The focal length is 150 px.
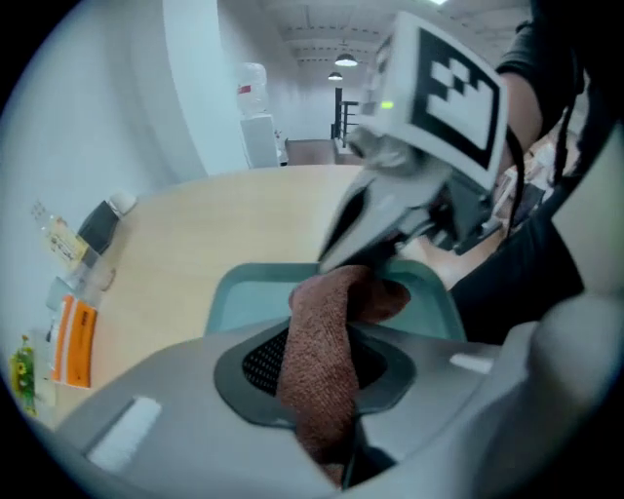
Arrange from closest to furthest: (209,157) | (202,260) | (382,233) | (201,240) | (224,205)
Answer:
(382,233) → (202,260) → (201,240) → (224,205) → (209,157)

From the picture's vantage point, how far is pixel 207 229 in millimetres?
212

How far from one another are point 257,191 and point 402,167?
26.5 centimetres

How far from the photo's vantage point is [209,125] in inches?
23.44

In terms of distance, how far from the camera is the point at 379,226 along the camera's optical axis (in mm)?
88

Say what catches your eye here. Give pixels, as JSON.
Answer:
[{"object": "brown cloth", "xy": [335, 291]}]

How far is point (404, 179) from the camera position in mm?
71

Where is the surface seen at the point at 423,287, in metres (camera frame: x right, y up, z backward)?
(0.123, -0.046, -0.136)

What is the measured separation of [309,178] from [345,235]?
0.22 metres

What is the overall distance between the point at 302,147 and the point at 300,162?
0.90 metres

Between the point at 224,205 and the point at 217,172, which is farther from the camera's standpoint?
the point at 217,172

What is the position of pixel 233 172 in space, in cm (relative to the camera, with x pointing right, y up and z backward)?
(-21.4, 20.1, -34.8)

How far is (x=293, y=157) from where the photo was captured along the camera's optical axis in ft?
7.85

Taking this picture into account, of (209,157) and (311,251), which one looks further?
(209,157)

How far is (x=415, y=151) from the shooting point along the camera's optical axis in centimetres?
6.1

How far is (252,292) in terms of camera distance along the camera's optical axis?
0.474ft

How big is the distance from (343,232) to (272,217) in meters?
0.12

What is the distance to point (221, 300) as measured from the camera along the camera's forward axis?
13.3 centimetres
